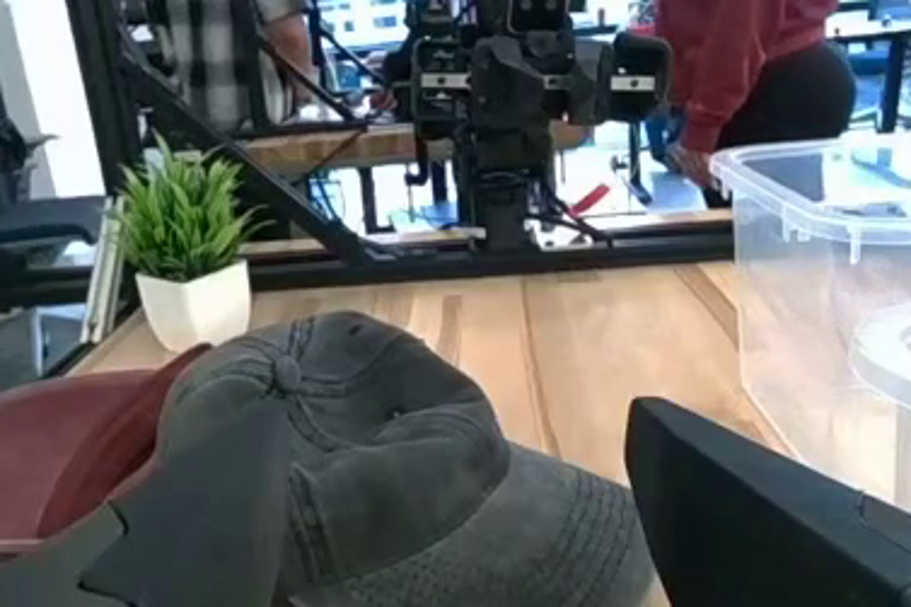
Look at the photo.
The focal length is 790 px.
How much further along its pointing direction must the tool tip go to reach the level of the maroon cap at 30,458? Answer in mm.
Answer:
300 millimeters more.
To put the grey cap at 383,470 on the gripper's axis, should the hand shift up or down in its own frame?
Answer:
Shift down.
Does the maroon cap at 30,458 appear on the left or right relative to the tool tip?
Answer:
Left, that's it.
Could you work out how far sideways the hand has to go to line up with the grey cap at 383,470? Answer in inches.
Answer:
From here, 0.7 inches left.
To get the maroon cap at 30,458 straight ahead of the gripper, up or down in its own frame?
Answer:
Go down.
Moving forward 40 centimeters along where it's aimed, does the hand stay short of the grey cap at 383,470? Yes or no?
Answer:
No
